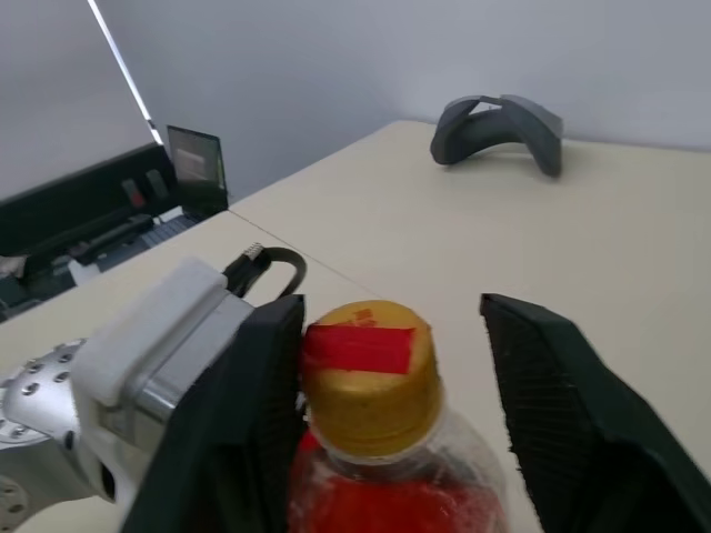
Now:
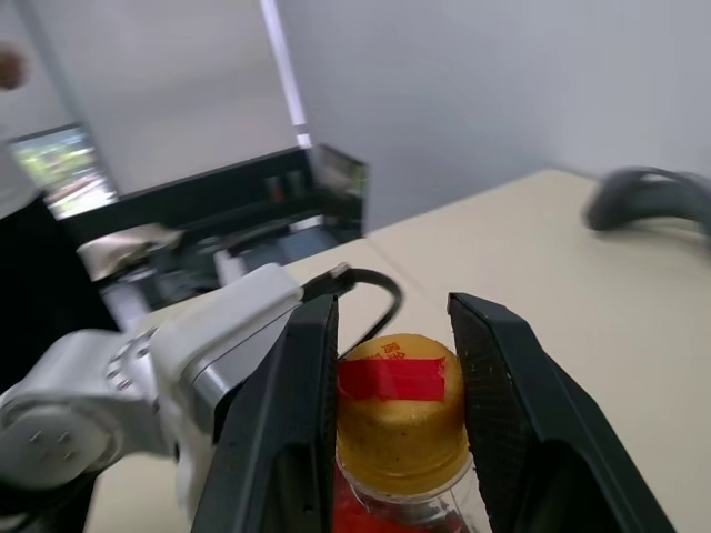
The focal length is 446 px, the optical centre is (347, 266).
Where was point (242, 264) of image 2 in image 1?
[101, 270]
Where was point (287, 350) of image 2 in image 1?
on the gripper
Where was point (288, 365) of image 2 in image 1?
on the gripper
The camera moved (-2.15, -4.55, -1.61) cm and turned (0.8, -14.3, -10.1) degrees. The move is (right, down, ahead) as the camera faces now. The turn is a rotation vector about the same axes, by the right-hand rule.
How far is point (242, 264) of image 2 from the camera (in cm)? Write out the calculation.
Match in image 1: (101, 270)
Lens distortion: small
With the camera's turn undone = (101, 270) rotated by (-0.8, 14.3, 10.1) degrees = (233, 246)
Disparity in y = 246 - 264 = -18 px
Pixels from centre = 246 - 266 = -20 px
Depth = (focal length * move down - pixels from centre * move ahead) / disparity = (446 * (-4.55) - (-20) * (-1.61)) / (-18) = (-2029.3 - 32.2) / (-18) = -2061.5 / (-18) = 114.5 cm
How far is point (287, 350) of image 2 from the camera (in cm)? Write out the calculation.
Match in image 1: it moves with the camera, so can't triangulate
Estimated depth ≈ 7.2 cm
